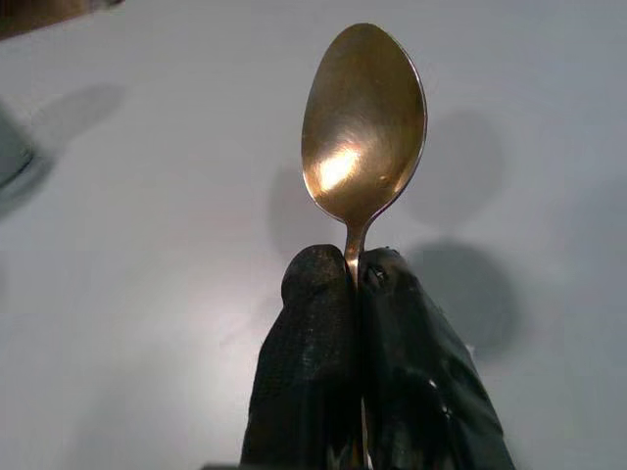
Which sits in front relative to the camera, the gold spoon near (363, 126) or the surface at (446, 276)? The gold spoon near (363, 126)
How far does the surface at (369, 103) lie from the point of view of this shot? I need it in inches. 4.4 inches
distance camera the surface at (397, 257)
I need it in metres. 0.089 metres
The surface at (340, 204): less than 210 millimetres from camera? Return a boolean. True
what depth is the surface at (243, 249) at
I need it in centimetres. 18.2 centimetres
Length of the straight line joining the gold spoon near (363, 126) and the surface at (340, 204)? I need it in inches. 0.9 inches
